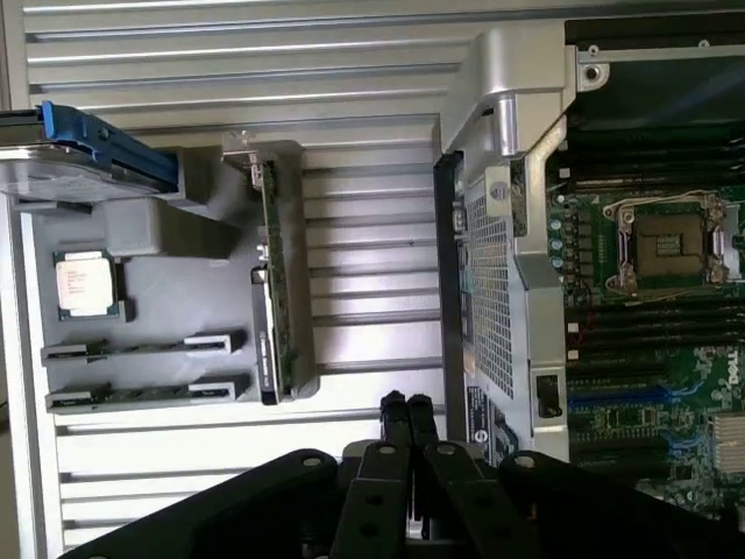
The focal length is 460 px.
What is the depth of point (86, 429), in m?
0.379
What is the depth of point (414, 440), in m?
0.124
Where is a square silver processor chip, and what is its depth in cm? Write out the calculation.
Location: (84, 273)
Endpoints: (83, 253), (87, 316)
Apparent size = sqrt((87 - 83)**2 + (316 - 253)**2) = 63 px
Physical size ~ 4.9 cm
Distance from the camera = focal length * physical size / apparent size = 460 * 4.9 / 63 = 35.8 cm
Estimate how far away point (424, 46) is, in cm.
36.6
